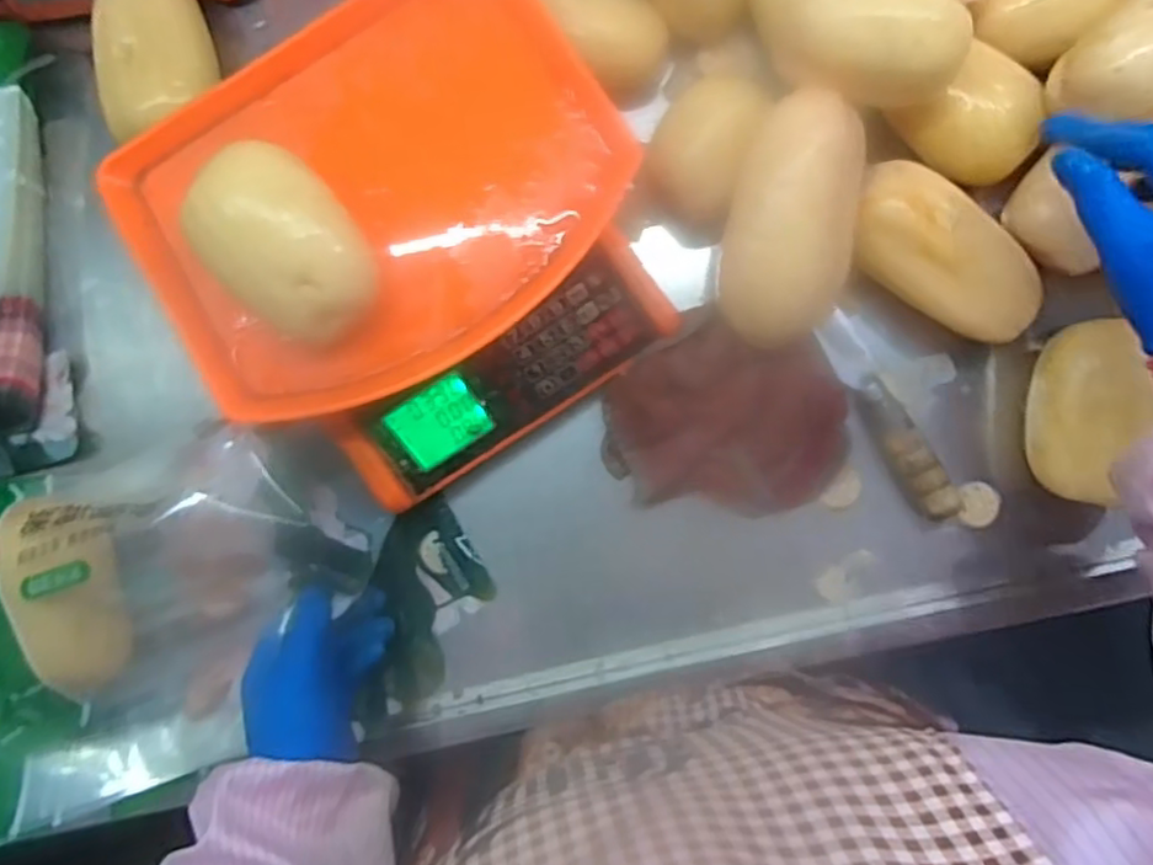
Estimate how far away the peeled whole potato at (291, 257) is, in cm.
45.4
